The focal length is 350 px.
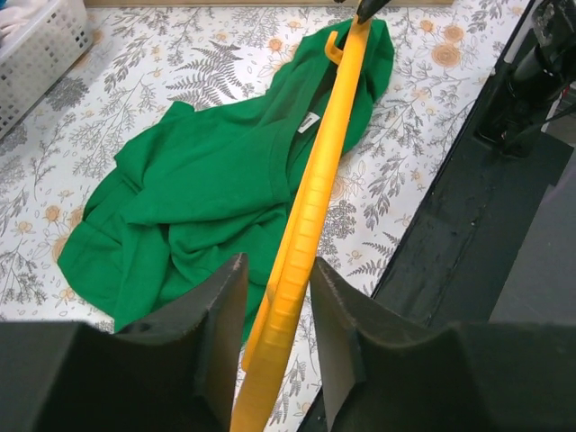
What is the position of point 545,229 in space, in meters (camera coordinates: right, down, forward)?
(0.315, 0.012, 0.415)

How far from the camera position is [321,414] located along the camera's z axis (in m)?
0.37

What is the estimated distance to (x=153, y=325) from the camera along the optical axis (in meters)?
0.07

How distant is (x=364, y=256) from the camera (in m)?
0.41

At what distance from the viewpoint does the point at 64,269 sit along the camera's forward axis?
0.40 metres

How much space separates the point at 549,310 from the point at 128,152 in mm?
510

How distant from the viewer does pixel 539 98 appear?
1.428 feet

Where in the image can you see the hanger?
(319, 180)

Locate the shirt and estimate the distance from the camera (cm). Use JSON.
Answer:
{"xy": [206, 180], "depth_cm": 38.3}

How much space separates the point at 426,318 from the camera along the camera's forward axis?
38.9 centimetres

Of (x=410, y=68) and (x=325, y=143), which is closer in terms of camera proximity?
(x=325, y=143)

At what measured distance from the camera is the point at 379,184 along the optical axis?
43.8 centimetres

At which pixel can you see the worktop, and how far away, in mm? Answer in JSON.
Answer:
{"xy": [118, 107], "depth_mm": 481}

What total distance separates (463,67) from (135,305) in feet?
1.68

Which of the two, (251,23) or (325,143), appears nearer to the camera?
(325,143)

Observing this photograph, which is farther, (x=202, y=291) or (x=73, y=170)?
(x=73, y=170)

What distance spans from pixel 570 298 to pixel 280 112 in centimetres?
39.3

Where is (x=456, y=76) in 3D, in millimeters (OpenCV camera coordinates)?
(242, -197, 480)

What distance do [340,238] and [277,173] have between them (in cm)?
10.7

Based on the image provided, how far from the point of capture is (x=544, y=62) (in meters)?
0.40
